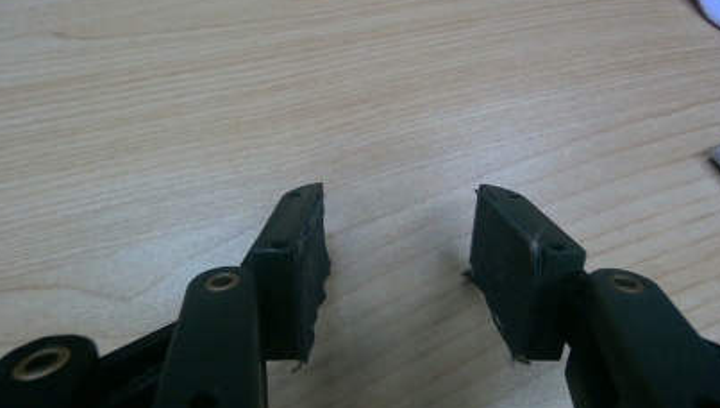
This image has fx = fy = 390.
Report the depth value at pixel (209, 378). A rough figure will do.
about 5cm
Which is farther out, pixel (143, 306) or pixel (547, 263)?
pixel (143, 306)
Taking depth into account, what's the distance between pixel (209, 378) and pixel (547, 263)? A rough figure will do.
about 6cm
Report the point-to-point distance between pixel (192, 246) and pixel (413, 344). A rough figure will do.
about 7cm
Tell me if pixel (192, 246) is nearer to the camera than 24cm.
yes
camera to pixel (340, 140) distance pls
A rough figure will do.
about 13cm
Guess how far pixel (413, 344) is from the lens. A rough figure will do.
about 10cm
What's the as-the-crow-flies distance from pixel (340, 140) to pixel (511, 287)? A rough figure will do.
about 7cm
